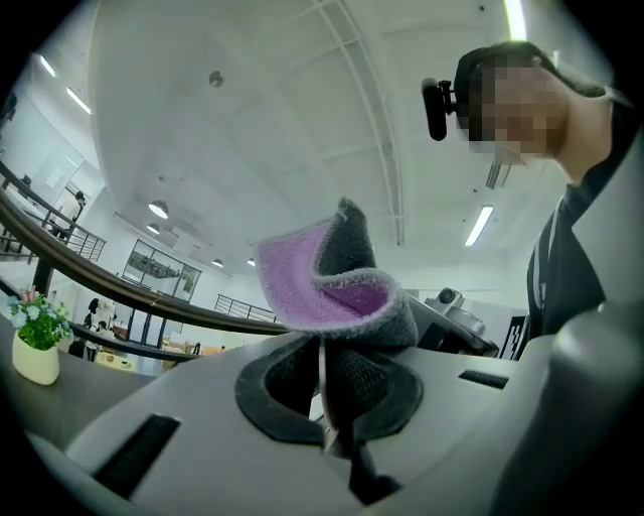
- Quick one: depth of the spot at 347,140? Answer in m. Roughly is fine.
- 2.1 metres
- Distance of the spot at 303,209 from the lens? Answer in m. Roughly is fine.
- 3.9 metres
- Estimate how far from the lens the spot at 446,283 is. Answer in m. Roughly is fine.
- 3.1 metres
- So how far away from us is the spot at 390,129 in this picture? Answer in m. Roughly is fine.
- 1.5 metres
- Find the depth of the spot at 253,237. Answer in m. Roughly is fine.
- 5.5 metres
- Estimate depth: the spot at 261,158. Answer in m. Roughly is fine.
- 2.7 metres
